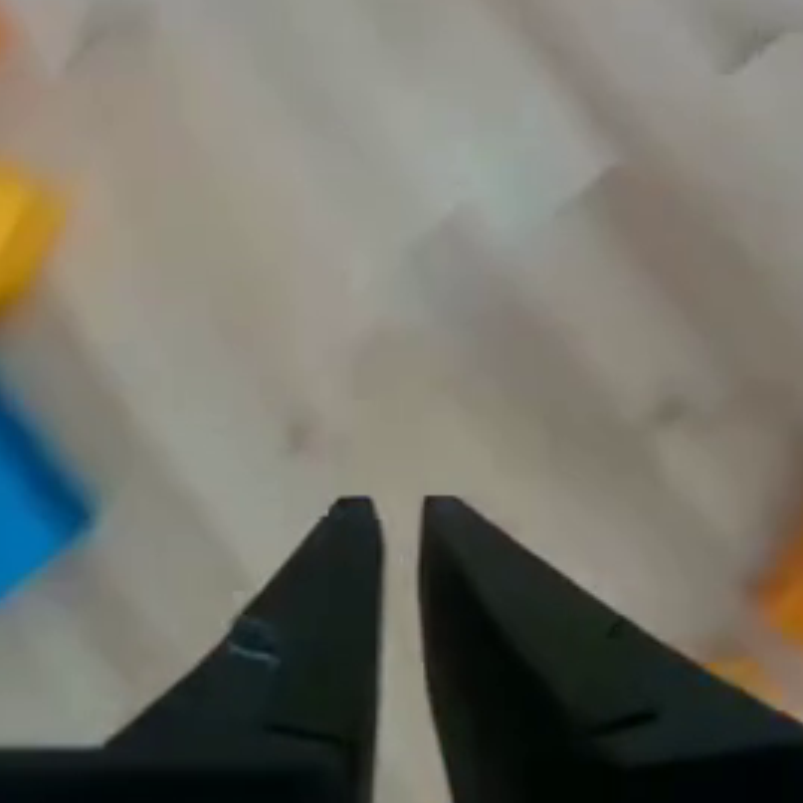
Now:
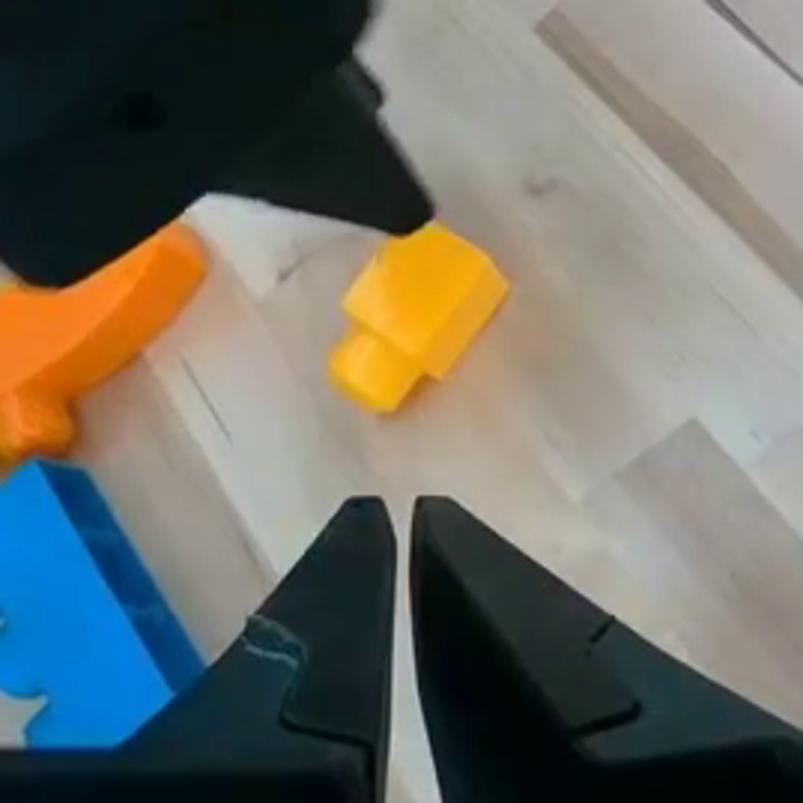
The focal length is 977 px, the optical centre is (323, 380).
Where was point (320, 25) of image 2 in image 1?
moved
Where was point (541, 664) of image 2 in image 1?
on the gripper
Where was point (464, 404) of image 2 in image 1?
[263, 185]
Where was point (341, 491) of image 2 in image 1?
[151, 268]
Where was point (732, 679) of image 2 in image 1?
[488, 423]
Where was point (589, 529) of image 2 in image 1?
[375, 301]
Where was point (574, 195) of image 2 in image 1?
out of view
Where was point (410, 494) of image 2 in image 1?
[215, 270]
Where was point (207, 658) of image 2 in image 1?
[36, 423]
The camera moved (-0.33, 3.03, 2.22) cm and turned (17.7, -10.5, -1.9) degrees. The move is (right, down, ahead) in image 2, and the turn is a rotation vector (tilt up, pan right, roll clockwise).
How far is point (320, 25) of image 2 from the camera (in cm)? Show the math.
Match in image 1: it moved, so can't triangulate
Depth: about 12.1 cm
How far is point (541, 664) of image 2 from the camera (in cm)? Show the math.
Match in image 1: it moves with the camera, so can't triangulate
Depth: about 6.8 cm
